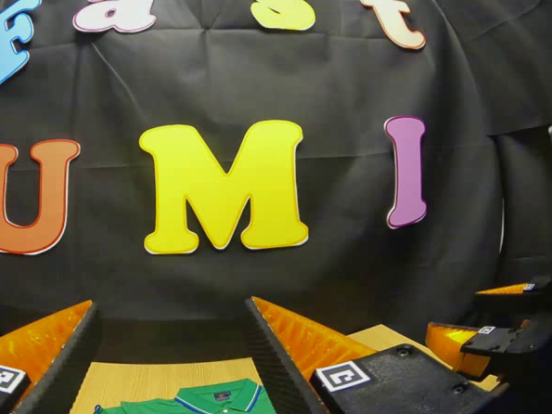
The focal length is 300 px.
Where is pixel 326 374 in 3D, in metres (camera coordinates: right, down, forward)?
(0.020, 0.057, 0.078)

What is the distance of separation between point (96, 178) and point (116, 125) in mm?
150

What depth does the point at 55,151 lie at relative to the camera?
53.0 cm

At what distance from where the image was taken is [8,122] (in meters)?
0.493

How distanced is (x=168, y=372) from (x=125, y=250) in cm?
35.7

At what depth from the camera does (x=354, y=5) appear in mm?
719

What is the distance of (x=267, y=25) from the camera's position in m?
0.667

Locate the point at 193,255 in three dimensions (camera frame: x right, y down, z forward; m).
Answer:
(-0.167, 0.118, 0.595)

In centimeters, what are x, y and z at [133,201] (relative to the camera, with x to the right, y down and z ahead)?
(-29.7, -0.9, 56.8)

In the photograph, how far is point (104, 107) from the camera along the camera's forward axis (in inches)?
22.50

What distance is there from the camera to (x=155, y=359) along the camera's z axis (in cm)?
59.2

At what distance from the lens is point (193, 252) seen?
23.45 inches

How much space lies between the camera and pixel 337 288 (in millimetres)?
687

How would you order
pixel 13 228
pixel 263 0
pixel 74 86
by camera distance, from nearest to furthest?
pixel 13 228 < pixel 74 86 < pixel 263 0

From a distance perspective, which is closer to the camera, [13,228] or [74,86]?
[13,228]

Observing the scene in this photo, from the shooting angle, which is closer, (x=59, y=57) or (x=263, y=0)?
(x=59, y=57)

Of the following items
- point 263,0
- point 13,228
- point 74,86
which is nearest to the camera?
point 13,228

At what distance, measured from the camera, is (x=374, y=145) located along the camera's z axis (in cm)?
64.5

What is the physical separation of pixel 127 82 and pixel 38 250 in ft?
1.665

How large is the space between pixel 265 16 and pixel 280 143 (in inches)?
17.04

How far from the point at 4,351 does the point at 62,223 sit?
1.913 feet

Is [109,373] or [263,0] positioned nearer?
[109,373]

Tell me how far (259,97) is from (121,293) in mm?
592
